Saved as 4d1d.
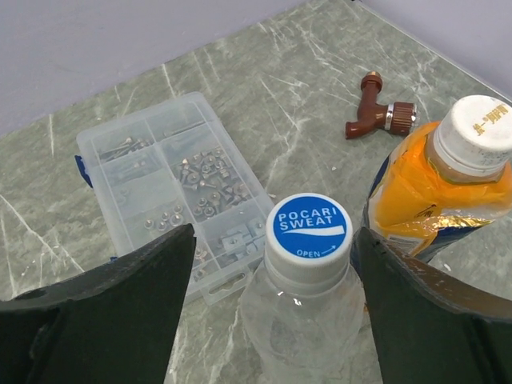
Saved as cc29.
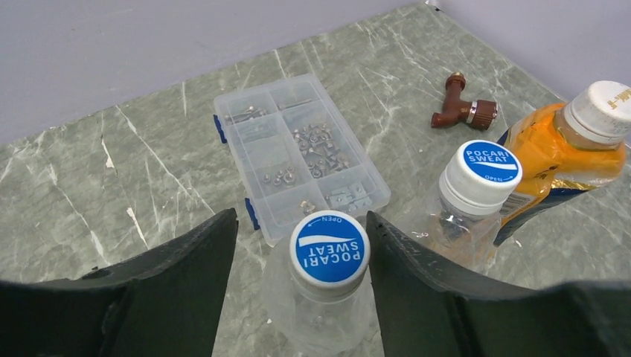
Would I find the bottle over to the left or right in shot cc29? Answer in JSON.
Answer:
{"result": "right"}
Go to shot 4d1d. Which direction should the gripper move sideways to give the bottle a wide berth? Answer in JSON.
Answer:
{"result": "left"}
